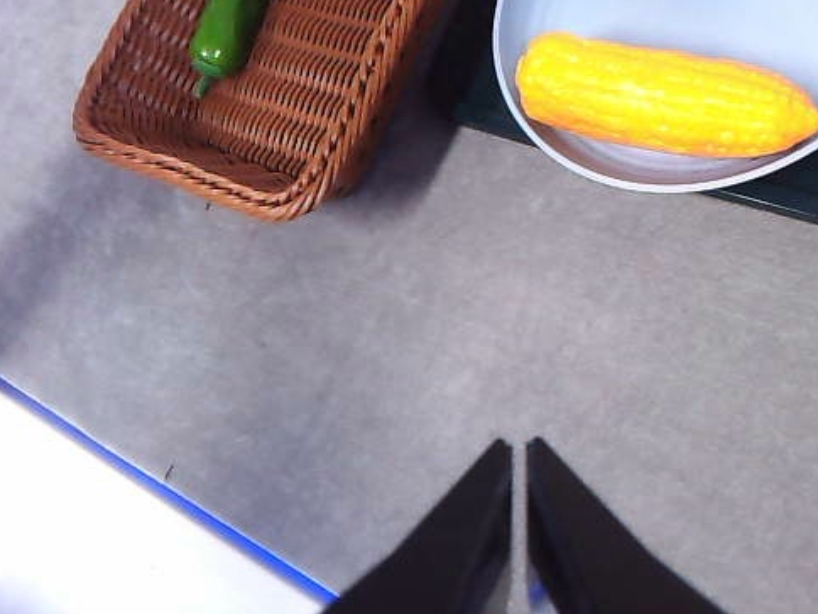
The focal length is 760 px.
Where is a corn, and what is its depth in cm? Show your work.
Position in the image: (680, 102)
Opposite edges: (660, 150), (677, 51)
Size in the image = √((677 - 660)² + (150 - 51)²) = 100 px
Physical size ≈ 4.3 cm
Distance from the camera = focal length · physical size / size in the image = 760 · 4.3 / 100 = 32.7 cm
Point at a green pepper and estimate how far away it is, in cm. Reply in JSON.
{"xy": [234, 16], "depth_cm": 46.1}
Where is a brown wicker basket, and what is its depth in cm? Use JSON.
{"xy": [278, 139], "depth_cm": 44.9}
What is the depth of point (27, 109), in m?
0.567
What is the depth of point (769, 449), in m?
0.319
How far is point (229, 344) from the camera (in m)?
0.436
